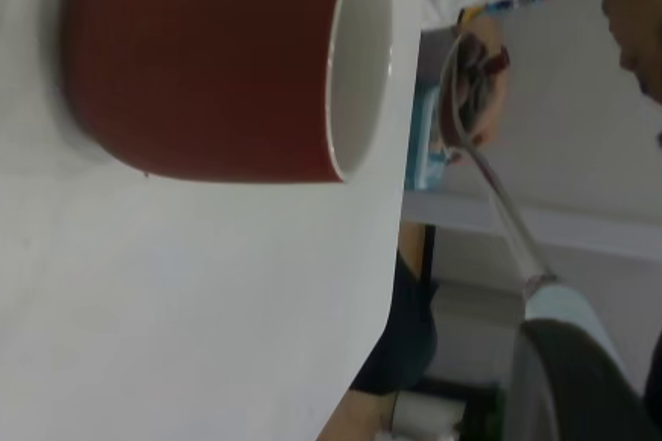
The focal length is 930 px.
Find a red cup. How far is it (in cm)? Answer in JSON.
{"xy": [226, 22], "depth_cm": 25.6}
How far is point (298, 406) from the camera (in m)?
0.614
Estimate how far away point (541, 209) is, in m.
1.683
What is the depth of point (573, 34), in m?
1.638
